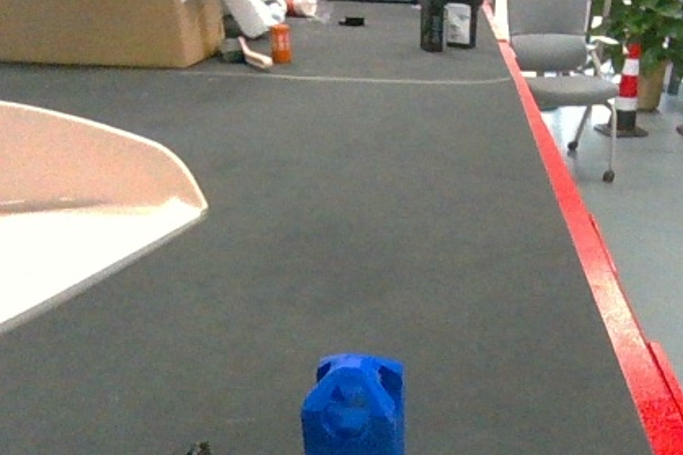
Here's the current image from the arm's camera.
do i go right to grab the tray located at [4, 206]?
Nope.
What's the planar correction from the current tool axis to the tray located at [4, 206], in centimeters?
Left: 24.6 centimeters, down: 6.5 centimeters.
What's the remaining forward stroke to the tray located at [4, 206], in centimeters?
25.5 centimeters.
